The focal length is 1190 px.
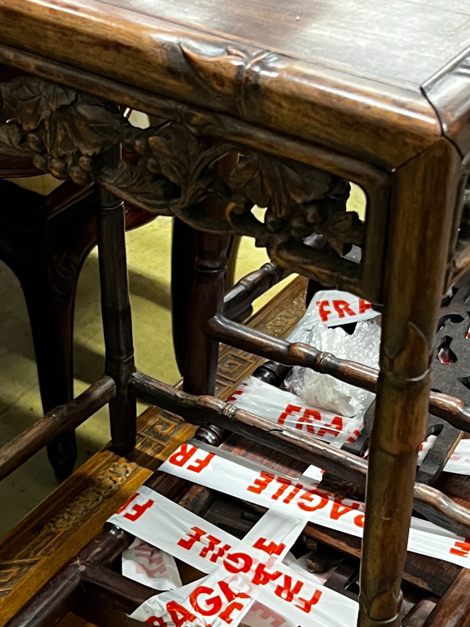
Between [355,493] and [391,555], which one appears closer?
[391,555]

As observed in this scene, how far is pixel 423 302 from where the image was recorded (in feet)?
2.14

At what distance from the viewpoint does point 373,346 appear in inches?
63.9

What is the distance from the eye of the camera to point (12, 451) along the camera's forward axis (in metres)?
1.23

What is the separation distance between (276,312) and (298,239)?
0.95m

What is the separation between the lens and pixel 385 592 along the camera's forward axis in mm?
760

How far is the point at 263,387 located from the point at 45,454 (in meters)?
0.52

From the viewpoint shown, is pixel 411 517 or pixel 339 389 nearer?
pixel 411 517

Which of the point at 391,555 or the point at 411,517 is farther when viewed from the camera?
the point at 411,517

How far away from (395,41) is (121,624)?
702mm

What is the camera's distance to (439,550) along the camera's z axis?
123cm

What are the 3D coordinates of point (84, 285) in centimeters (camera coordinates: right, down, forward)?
(-29, -5, 227)

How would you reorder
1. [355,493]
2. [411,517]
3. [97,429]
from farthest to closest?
[97,429] → [355,493] → [411,517]

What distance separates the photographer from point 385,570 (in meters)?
0.75

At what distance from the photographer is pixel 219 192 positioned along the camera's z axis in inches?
27.9

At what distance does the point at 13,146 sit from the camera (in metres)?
0.80

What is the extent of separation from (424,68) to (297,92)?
8 cm

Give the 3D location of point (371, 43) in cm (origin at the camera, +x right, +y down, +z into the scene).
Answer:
(8, -15, 70)

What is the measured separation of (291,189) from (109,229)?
2.31 ft

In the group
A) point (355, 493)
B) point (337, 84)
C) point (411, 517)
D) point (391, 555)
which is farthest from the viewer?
point (355, 493)

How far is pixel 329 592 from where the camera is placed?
1.19 meters

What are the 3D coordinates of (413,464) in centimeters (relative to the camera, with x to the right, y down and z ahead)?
(11, 9, 72)

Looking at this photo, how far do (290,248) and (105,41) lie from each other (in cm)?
16
